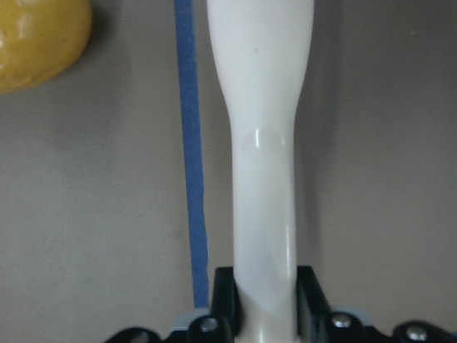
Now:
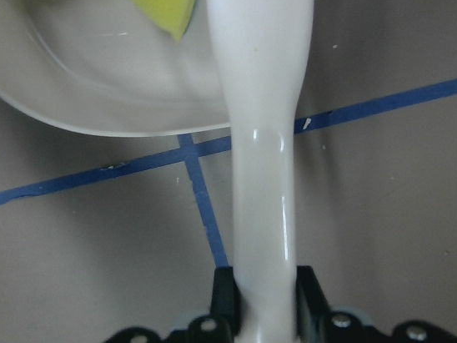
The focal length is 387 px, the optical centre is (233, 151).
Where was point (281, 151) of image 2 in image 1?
moved
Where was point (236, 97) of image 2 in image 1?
moved
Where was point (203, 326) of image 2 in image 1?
on the gripper
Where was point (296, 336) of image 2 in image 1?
moved
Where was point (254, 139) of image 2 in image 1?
moved
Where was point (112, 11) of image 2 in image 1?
out of view
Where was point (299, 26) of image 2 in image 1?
moved
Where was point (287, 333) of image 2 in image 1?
moved
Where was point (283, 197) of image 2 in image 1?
moved
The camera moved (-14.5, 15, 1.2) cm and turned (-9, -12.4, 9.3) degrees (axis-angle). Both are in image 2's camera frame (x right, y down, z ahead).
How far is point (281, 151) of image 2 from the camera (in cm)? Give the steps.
Match in image 1: it moved, so can't triangulate
Depth by eye ≈ 14.0 cm
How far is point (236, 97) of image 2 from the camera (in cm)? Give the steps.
Match in image 1: it moved, so can't triangulate
Depth by eye ≈ 14.3 cm
